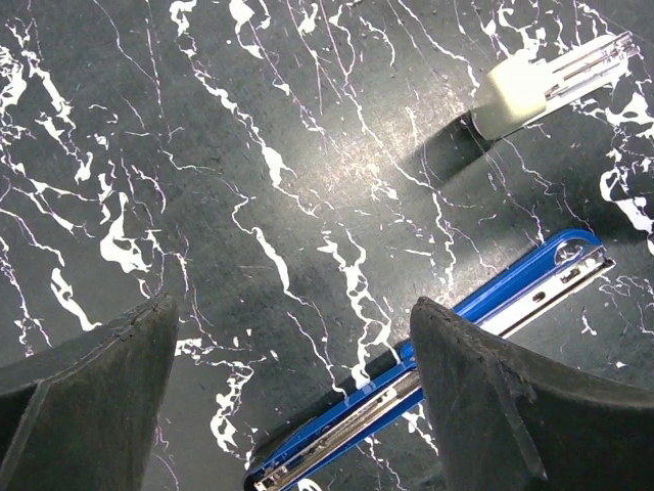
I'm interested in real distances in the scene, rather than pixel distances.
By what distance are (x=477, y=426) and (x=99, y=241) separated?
0.957 ft

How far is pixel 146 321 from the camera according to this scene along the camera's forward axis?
0.379ft

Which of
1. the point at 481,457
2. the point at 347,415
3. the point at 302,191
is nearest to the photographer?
the point at 481,457

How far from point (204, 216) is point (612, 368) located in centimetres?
30.4

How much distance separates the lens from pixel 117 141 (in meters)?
0.306

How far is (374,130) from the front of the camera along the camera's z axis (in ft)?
1.014

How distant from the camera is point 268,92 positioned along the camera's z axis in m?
0.307

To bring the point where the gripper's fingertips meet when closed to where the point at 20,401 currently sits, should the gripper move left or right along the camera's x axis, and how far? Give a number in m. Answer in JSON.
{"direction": "left", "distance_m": 0.034}

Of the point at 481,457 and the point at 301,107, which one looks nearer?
the point at 481,457

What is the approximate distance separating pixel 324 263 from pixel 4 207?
237mm

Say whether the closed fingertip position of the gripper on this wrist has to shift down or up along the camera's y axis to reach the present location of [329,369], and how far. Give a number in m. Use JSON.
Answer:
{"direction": "down", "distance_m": 0.069}

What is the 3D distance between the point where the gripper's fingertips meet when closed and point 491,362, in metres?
0.074

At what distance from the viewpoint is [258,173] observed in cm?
30.8

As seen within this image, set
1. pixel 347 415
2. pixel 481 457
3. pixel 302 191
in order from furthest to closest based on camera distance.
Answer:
pixel 302 191, pixel 347 415, pixel 481 457

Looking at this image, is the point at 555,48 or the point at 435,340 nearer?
the point at 435,340

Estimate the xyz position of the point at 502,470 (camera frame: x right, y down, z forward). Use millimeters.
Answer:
(33, 42, 84)

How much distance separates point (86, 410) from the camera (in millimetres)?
83

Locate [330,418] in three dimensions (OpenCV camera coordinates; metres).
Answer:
(0.002, 0.115, 0.293)

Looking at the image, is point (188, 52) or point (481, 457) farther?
point (188, 52)

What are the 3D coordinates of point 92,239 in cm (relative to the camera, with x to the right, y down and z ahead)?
(-16.9, -0.4, 30.7)

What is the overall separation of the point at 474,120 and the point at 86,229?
280 mm

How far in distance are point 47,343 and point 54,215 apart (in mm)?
94

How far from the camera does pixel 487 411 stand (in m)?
0.090

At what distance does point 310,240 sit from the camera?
12.21 inches

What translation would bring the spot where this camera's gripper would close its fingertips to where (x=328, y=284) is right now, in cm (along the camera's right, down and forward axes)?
(1.2, 0.8, 16.2)

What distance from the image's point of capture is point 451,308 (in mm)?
313

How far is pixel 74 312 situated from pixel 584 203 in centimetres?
36.9
